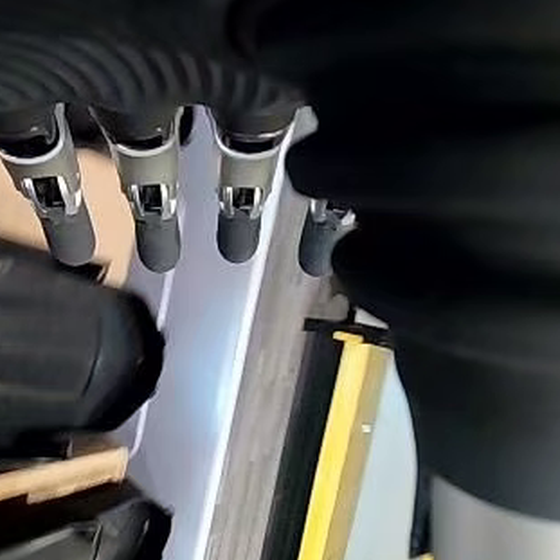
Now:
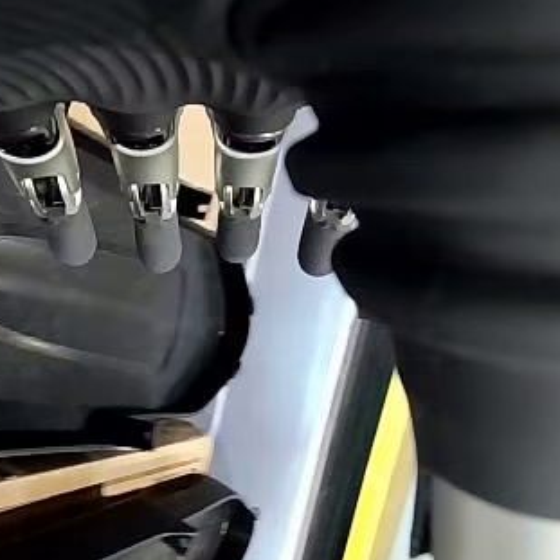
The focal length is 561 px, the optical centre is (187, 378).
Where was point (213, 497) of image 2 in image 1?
[126, 498]
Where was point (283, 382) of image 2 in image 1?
[192, 401]
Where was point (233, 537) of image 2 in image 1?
[153, 533]
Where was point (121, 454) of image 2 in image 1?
[43, 468]
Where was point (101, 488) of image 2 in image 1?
[26, 497]
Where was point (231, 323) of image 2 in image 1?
[147, 352]
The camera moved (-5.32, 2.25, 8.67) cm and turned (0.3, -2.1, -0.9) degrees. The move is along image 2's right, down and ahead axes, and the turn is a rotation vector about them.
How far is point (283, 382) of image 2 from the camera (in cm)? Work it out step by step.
Same point in image 1: (192, 401)
Lens distortion: small
Without the rotation = (192, 401) rotated by (-0.3, 2.1, 0.9) degrees = (212, 404)
Shift in x = 212 - 283 = -71 px
Pixels from centre = 212 - 187 = 25 px
Depth = (focal length × move right - pixels from centre × move ahead) / shift = (561 × (-5.32) - 25 × 8.67) / (-71) = (-2984.52 - 216.75) / (-71) = -3201.27 / (-71) = 45.1 cm
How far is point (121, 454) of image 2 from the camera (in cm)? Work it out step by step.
Same point in image 1: (43, 468)
Lens distortion: small
Without the rotation = (43, 468) rotated by (-0.3, 2.1, 0.9) degrees = (63, 468)
Shift in x = 63 - 121 = -58 px
Pixels from centre = 63 - 187 = -124 px
Depth = (focal length × move right - pixels from centre × move ahead) / shift = (561 × (-5.32) - (-124) × 8.67) / (-58) = (-2984.52 - (-1075.08)) / (-58) = -1909.44 / (-58) = 32.9 cm
